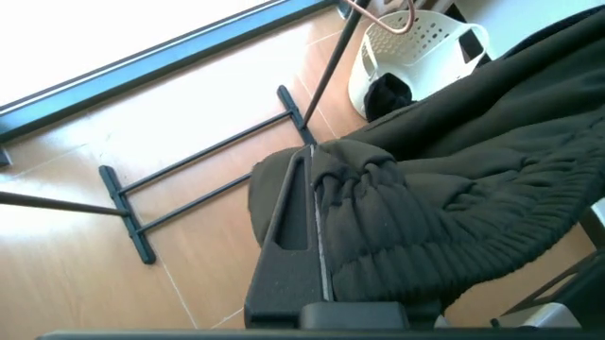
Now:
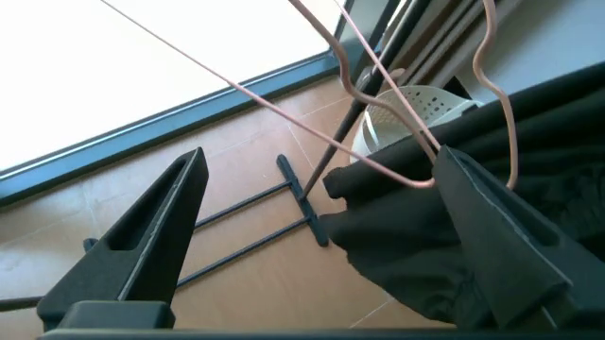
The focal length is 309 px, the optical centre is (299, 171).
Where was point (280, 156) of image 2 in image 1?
[280, 86]
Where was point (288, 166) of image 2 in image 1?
[289, 96]
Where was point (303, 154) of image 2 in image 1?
[303, 85]
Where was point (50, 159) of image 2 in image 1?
[55, 91]
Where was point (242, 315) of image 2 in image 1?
[250, 232]
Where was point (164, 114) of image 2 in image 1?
[166, 45]
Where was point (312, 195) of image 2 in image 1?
[312, 123]
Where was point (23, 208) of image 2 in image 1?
[37, 138]
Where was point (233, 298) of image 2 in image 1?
[242, 217]
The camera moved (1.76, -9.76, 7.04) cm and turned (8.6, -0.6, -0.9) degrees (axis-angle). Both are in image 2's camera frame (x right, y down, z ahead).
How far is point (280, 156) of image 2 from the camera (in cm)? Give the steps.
Same point in image 1: (280, 86)
Lens distortion: small
Without the rotation = (280, 86) rotated by (-8.6, 0.6, 0.9) degrees = (285, 134)
Disparity in y = 134 - 156 = -22 px
Pixels from centre = 134 - 171 = -37 px
Depth = (focal length * move down - pixels from centre * move ahead) / disparity = (309 * (-9.76) - (-37) * 7.04) / (-22) = (-3015.84 - (-260.48)) / (-22) = -2755.36 / (-22) = 125.2 cm
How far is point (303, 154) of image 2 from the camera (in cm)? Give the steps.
Same point in image 1: (303, 85)
Lens distortion: small
Without the rotation = (303, 85) rotated by (-8.6, 0.6, 0.9) degrees = (307, 133)
Disparity in y = 133 - 154 = -21 px
Pixels from centre = 133 - 171 = -38 px
Depth = (focal length * move down - pixels from centre * move ahead) / disparity = (309 * (-9.76) - (-38) * 7.04) / (-21) = (-3015.84 - (-267.52)) / (-21) = -2748.32 / (-21) = 130.9 cm
